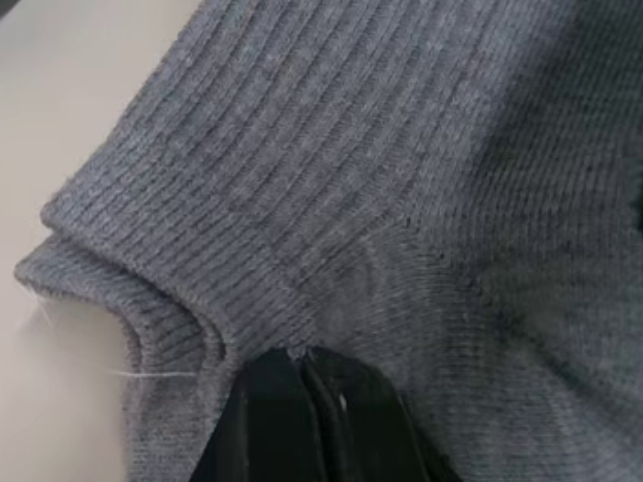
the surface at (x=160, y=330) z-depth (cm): 10
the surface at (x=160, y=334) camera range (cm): 10
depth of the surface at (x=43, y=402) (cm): 10
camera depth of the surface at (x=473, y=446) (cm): 9
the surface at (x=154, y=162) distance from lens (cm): 10
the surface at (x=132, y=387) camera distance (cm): 10
